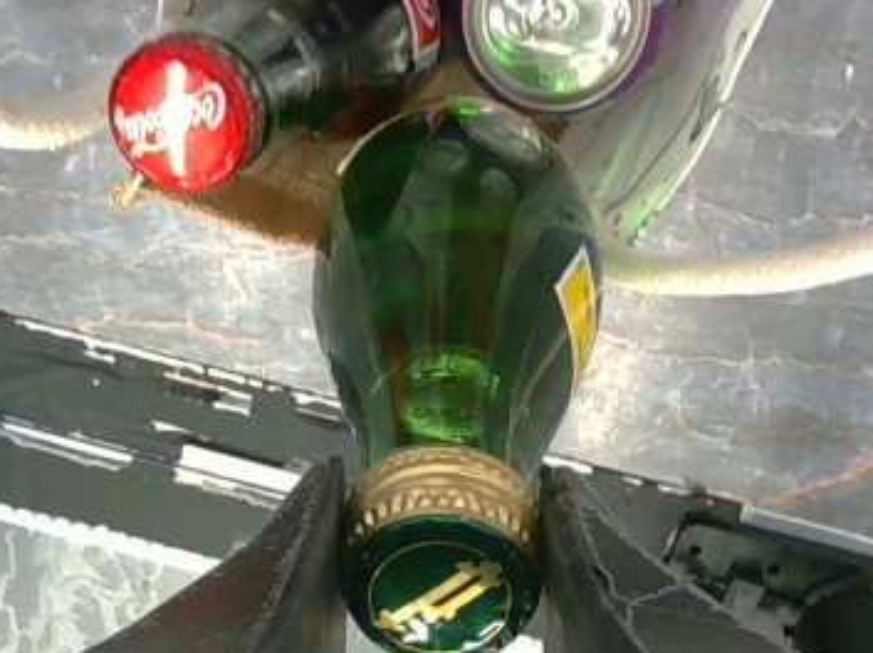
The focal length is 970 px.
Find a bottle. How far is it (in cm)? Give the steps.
Pixel: (456, 283)
Edges: (335, 382), (577, 382)
Span in the image = 577 - 335 = 242 px
Actual span ~ 4.5 cm
Distance from the camera = focal length * actual span / span in the image = 970 * 4.5 / 242 = 18.0 cm
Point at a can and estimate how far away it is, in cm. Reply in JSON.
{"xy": [562, 11], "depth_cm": 27.6}
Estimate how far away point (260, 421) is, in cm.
48.7
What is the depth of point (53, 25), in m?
0.407
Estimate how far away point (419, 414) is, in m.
0.146
